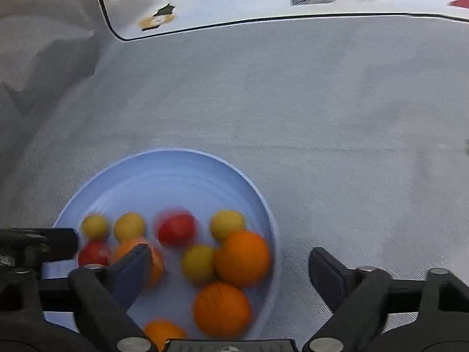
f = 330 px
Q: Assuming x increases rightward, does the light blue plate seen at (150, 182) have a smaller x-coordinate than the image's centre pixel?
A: yes
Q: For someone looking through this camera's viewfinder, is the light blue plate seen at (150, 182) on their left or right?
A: left
